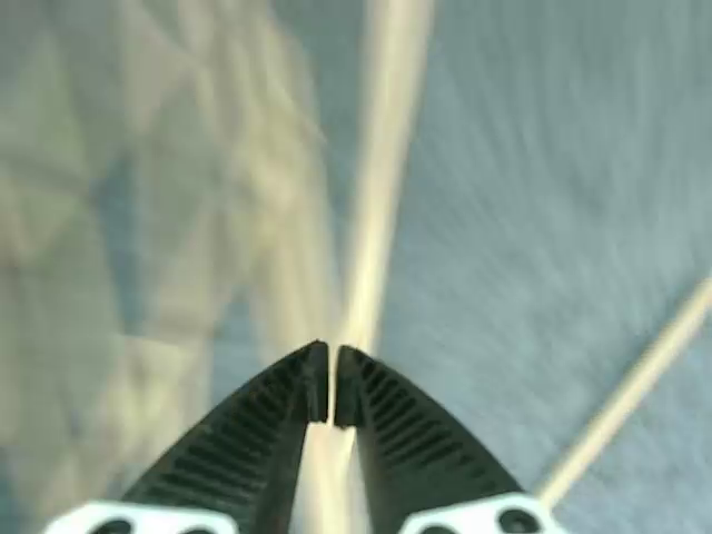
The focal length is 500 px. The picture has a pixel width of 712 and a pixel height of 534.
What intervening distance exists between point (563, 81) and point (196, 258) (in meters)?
0.168

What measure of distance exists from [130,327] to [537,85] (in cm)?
19.7

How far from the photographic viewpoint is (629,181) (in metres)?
0.206

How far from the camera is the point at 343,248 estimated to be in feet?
0.686

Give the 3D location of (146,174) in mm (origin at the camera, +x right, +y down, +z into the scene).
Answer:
(-94, -39, 213)

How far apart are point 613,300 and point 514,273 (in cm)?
4.1

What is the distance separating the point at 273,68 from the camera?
20.9 cm

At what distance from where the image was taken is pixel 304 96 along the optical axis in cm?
20.8

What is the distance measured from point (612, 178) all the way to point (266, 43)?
0.153 m

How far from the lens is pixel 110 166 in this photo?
0.214 meters

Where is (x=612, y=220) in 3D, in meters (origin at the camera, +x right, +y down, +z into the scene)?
(0.099, -0.019, 0.206)

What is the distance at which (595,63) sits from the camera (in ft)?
0.671

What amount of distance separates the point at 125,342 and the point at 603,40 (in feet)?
0.765

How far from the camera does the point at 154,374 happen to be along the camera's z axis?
0.211 meters

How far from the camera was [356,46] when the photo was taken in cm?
20.7

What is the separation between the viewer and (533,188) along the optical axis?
207 mm

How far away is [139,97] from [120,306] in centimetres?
8.9

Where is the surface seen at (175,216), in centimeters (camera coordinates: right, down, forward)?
(-8.2, -2.2, 21.2)
